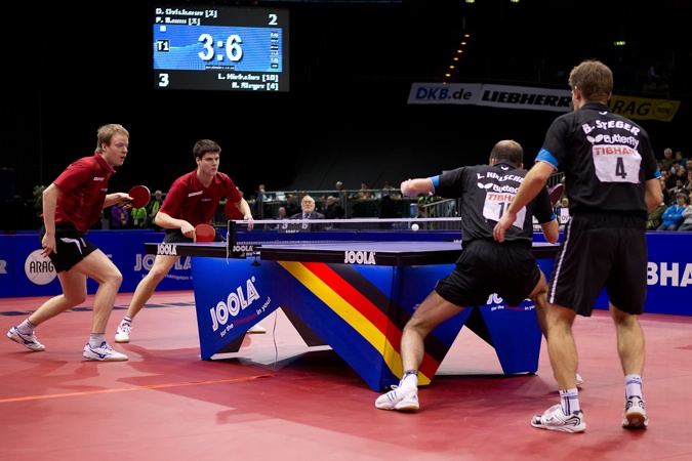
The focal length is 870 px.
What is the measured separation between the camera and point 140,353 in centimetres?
748

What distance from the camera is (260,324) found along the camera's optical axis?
9.74 metres

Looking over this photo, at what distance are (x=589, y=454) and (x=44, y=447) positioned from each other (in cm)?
262

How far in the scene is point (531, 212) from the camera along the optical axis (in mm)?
5453

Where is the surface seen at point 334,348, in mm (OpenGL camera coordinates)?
(-77, -809, -5961)

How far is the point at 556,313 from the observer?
15.1ft

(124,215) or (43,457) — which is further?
(124,215)

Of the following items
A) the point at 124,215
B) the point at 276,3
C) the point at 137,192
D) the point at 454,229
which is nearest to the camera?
the point at 137,192

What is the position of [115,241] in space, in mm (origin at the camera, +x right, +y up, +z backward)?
(-3737, -174, -14141)

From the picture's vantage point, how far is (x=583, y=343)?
319 inches

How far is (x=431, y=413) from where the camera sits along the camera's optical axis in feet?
16.6

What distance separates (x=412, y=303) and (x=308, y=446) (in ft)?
5.46

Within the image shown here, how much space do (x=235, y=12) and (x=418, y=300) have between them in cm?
1420

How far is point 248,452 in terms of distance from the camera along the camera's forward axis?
4.14 meters

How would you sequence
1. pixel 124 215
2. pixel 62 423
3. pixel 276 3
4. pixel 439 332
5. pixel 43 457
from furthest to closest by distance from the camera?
pixel 276 3, pixel 124 215, pixel 439 332, pixel 62 423, pixel 43 457

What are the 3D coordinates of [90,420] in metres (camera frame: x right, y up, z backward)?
(-1.42, -1.06, -4.86)

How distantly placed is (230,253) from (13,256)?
8163mm

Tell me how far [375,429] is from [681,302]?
7267 millimetres

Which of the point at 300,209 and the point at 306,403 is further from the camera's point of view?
the point at 300,209

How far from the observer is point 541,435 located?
4.50 meters

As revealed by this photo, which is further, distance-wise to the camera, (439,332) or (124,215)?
(124,215)

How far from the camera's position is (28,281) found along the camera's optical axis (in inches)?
525

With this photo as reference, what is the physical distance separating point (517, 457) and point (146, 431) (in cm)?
192
